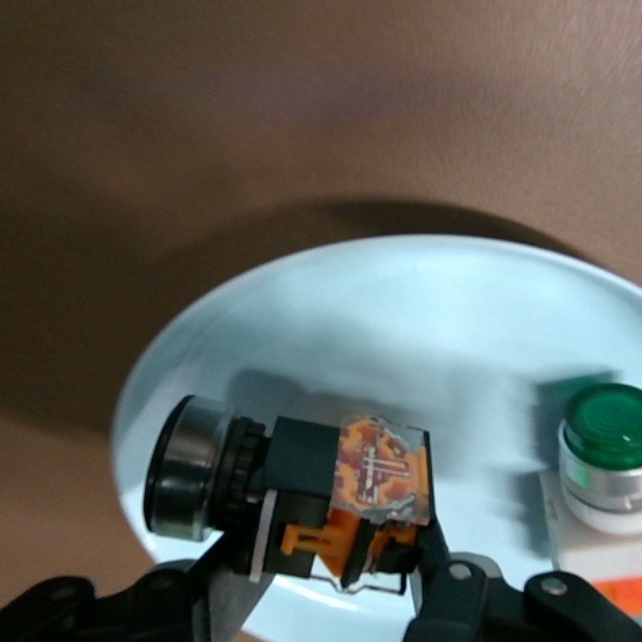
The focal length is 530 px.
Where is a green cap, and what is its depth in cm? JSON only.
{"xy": [615, 430], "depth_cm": 13.2}
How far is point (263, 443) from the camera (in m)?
0.134
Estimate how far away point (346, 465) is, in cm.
13.0
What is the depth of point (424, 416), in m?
0.155
